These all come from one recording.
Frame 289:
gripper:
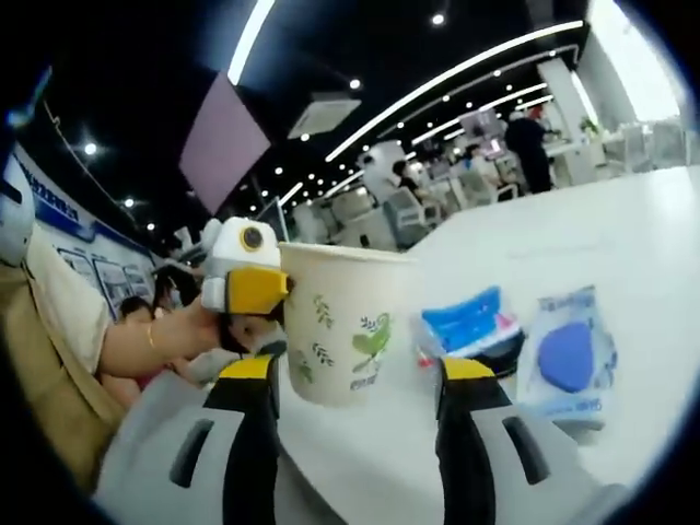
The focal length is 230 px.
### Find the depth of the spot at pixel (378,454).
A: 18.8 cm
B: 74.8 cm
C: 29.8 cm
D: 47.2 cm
A: 18.8 cm

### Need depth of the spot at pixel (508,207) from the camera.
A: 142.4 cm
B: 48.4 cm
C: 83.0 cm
C: 83.0 cm

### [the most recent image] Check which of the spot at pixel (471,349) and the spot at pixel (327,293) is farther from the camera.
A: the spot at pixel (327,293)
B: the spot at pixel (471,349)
B: the spot at pixel (471,349)

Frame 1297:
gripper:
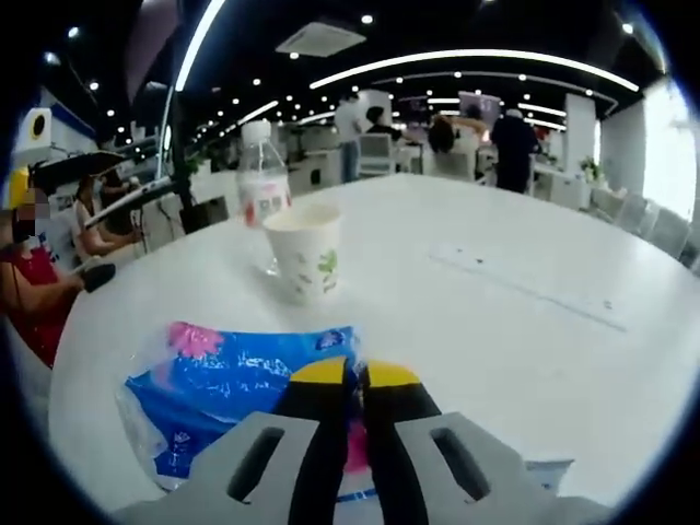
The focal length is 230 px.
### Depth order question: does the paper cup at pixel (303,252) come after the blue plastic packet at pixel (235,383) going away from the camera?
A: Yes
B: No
A: Yes

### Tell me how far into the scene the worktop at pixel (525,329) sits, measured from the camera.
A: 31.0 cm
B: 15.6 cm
B: 15.6 cm

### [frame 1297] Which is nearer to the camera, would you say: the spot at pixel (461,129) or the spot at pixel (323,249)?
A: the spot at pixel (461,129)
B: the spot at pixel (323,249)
B: the spot at pixel (323,249)

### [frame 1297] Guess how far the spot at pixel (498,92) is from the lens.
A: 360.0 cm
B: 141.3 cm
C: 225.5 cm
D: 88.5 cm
A: 360.0 cm

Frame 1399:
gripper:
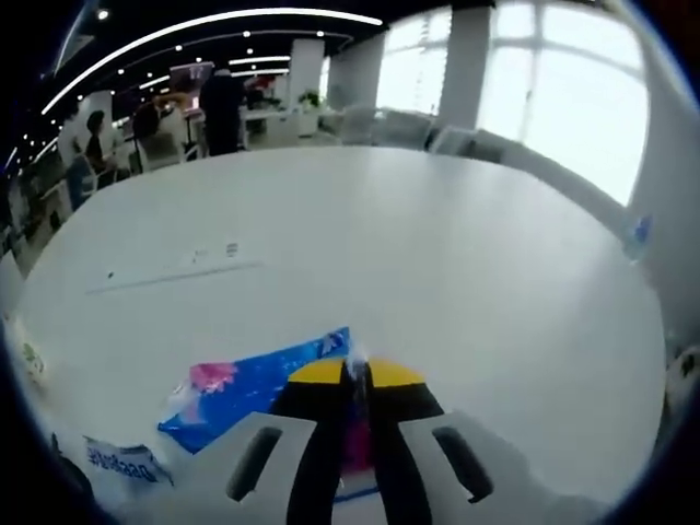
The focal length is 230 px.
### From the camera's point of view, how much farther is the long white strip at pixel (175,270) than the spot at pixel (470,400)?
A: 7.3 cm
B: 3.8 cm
A: 7.3 cm

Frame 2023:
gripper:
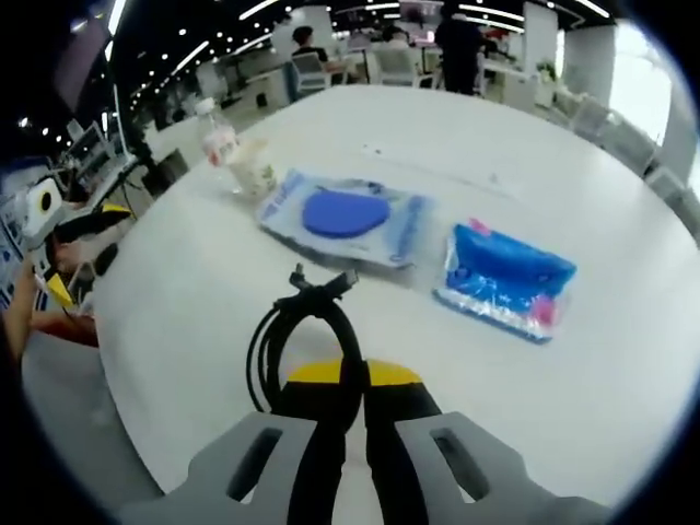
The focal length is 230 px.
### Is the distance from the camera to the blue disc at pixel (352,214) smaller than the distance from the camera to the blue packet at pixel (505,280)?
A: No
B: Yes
A: No

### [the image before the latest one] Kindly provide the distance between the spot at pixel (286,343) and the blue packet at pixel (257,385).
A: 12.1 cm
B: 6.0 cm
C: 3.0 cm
B: 6.0 cm

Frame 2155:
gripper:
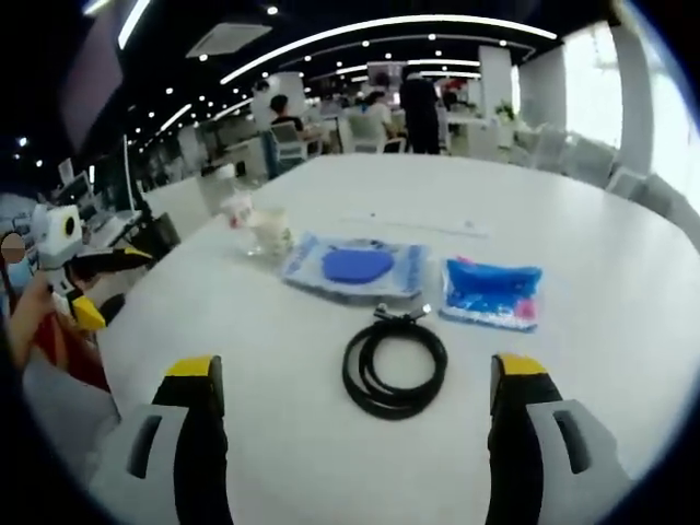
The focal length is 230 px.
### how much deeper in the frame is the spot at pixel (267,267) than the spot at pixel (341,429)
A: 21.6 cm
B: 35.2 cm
A: 21.6 cm

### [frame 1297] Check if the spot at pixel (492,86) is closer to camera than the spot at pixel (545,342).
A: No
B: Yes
A: No

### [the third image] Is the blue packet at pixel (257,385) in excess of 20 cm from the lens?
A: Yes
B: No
B: No

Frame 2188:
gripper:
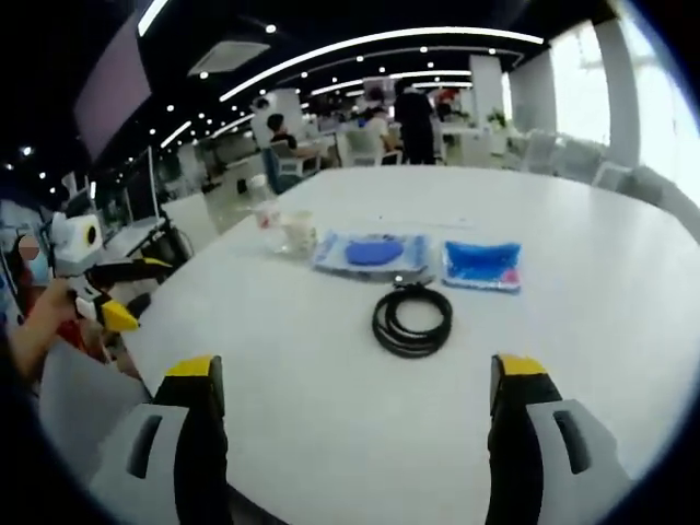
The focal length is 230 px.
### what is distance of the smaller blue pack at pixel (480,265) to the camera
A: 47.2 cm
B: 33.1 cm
B: 33.1 cm

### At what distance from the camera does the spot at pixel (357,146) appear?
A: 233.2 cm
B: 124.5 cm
A: 233.2 cm

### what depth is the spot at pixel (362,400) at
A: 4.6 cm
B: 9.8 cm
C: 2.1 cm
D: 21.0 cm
D: 21.0 cm

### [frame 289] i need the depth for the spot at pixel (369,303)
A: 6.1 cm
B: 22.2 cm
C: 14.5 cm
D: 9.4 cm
D: 9.4 cm

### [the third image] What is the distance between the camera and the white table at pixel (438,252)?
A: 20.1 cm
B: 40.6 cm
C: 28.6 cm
C: 28.6 cm

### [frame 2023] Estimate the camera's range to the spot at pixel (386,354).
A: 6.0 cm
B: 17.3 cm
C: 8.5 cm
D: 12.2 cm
B: 17.3 cm

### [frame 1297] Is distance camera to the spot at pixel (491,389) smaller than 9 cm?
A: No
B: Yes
A: No

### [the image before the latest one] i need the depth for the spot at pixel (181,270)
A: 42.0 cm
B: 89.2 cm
A: 42.0 cm

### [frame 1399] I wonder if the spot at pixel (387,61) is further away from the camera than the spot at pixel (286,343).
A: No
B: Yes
B: Yes

